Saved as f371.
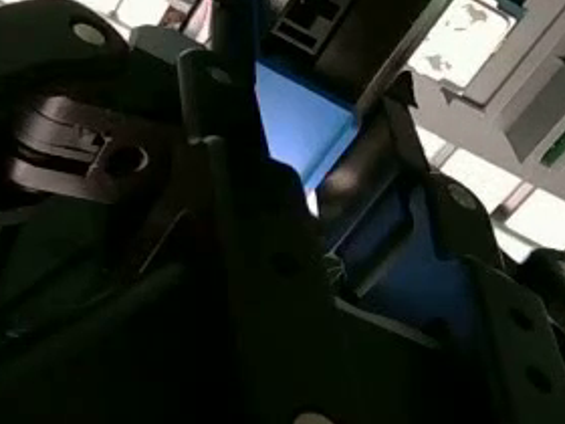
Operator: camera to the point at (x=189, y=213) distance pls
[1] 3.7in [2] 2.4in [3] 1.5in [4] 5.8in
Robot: [1] 3.7in
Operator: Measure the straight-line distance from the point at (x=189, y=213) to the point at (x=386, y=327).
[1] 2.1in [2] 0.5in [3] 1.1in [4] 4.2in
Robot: [3] 1.1in
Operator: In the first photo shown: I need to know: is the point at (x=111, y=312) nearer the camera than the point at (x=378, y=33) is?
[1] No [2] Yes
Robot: [2] Yes
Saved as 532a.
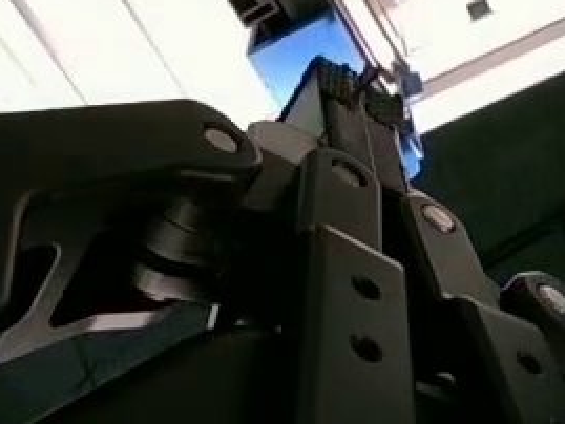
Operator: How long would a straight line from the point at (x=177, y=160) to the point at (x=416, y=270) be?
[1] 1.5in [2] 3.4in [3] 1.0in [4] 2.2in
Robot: [1] 1.5in
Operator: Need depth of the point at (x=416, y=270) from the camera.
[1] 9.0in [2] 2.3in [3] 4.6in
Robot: [3] 4.6in
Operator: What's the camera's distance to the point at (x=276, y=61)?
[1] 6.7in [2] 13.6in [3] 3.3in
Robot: [1] 6.7in
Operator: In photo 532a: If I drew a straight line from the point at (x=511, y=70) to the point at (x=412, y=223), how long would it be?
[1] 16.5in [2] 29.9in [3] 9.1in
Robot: [3] 9.1in
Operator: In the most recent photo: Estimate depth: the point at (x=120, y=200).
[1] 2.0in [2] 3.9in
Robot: [2] 3.9in
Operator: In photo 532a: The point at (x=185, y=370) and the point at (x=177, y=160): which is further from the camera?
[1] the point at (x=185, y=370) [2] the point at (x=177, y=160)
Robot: [2] the point at (x=177, y=160)
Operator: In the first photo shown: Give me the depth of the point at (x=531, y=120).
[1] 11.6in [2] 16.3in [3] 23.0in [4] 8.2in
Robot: [1] 11.6in
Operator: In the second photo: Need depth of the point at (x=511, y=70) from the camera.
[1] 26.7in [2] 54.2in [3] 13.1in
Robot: [3] 13.1in
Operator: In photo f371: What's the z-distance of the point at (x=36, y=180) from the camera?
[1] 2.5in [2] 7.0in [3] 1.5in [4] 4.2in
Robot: [4] 4.2in
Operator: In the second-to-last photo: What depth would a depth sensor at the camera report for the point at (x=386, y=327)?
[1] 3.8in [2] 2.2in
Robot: [1] 3.8in
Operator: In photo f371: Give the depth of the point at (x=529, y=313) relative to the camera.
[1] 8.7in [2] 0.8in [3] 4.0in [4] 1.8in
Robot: [3] 4.0in
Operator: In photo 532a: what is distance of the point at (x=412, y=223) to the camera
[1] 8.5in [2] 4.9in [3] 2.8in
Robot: [2] 4.9in
